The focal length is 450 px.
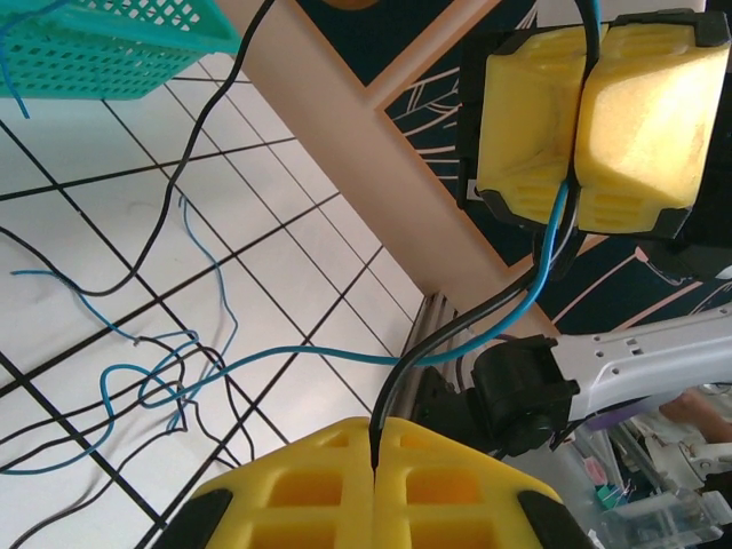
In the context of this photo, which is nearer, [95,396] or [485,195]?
[485,195]

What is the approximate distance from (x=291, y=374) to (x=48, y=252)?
0.624ft

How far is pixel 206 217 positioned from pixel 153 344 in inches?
5.79

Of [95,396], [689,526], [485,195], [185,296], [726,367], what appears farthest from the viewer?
[689,526]

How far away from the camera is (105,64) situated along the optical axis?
0.32 meters

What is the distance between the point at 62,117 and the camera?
337mm

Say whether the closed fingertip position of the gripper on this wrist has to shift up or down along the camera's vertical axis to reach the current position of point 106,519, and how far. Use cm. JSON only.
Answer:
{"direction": "down", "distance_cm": 8.3}

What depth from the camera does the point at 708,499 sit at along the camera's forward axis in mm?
639

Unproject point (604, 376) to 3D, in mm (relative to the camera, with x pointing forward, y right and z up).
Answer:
(375, 201, -83)

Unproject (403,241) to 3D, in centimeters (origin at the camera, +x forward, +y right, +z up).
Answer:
(73.2, 6.3, 5.7)

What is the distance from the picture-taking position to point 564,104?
8.9cm

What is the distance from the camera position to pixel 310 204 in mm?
567

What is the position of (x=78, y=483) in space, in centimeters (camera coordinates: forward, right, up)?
(21.6, -13.8, -10.0)

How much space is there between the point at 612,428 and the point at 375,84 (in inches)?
39.17

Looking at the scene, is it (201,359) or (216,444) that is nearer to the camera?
(216,444)

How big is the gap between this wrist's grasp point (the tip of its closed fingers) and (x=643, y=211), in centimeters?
8.2

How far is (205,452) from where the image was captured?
0.902ft

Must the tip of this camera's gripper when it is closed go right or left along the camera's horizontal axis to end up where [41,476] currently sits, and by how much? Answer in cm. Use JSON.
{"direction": "left", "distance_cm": 15.0}

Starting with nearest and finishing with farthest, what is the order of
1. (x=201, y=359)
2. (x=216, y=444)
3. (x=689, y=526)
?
1. (x=216, y=444)
2. (x=201, y=359)
3. (x=689, y=526)

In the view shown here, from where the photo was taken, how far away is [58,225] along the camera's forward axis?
11.21 inches

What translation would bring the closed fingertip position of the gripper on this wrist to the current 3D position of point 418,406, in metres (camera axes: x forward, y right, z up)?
(0.387, 0.056, -0.103)

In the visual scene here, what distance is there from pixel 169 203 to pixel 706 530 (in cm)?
80.6

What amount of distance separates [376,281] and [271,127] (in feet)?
0.83

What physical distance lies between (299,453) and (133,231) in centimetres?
30.5

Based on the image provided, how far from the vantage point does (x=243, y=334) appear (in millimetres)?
354

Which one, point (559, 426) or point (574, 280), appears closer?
point (559, 426)

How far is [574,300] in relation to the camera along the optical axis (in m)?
0.70
